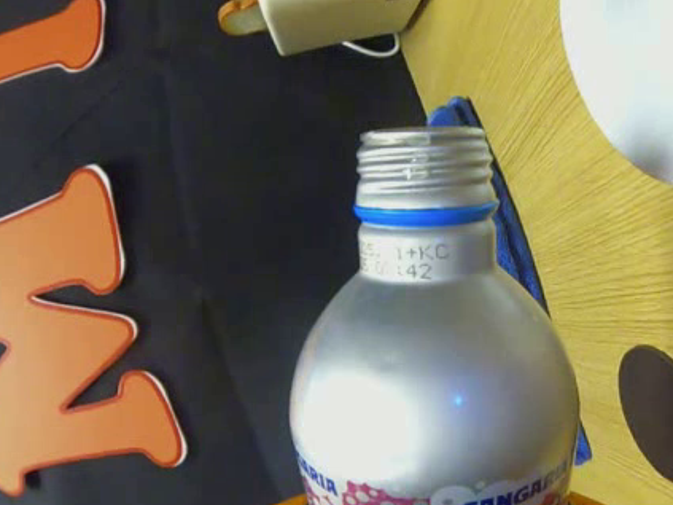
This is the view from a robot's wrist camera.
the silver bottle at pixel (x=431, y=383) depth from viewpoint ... 8.2 cm
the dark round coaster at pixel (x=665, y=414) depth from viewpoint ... 24.5 cm
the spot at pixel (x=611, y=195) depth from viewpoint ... 25.4 cm
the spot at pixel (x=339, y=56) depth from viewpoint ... 59.0 cm
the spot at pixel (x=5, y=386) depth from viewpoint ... 52.9 cm
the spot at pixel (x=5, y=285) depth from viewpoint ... 53.8 cm
